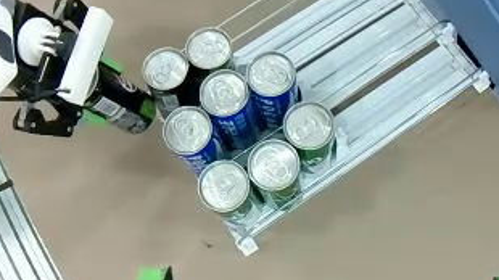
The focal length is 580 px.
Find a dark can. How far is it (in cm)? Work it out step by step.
Pixel: (271, 70)
Opposite edges: (251, 93), (297, 88)
Apparent size = sqrt((297 - 251)^2 + (93 - 88)^2) = 46 px
Physical size ≈ 4.8 cm
Depth = focal length * physical size / apparent size = 580 * 4.8 / 46 = 60.5 cm
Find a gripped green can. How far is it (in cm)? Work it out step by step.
Pixel: (308, 121)
Opposite edges: (285, 136), (335, 136)
Apparent size = 335 - 285 = 50 px
Physical size ≈ 5.0 cm
Depth = focal length * physical size / apparent size = 580 * 5.0 / 50 = 58.0 cm
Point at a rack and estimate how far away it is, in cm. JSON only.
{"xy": [372, 53], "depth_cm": 74.9}
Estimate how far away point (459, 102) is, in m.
0.734
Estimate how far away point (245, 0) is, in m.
0.781
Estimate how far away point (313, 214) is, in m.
0.694
